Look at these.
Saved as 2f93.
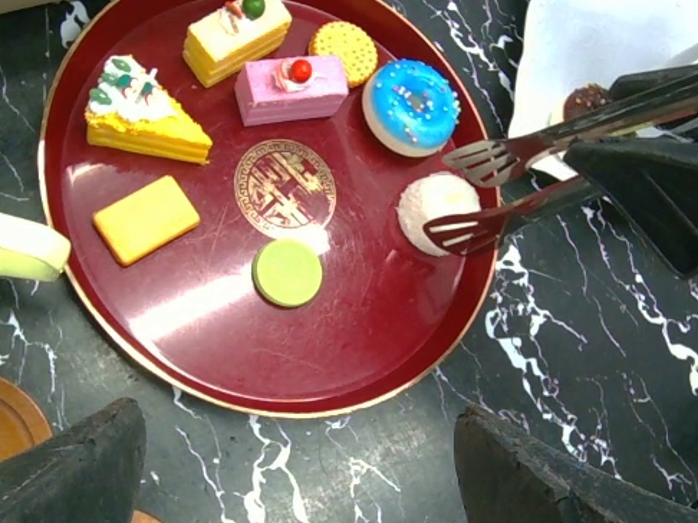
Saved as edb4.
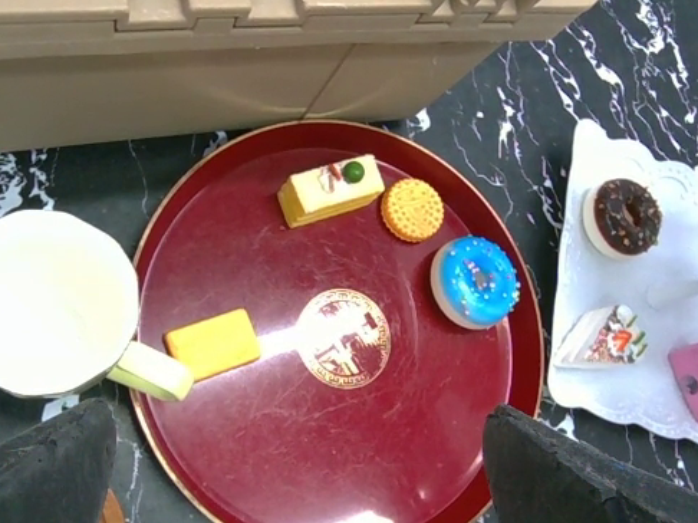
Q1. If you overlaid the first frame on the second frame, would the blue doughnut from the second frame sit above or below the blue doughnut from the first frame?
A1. below

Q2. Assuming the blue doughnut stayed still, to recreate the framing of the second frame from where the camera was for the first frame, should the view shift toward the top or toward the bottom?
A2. toward the top

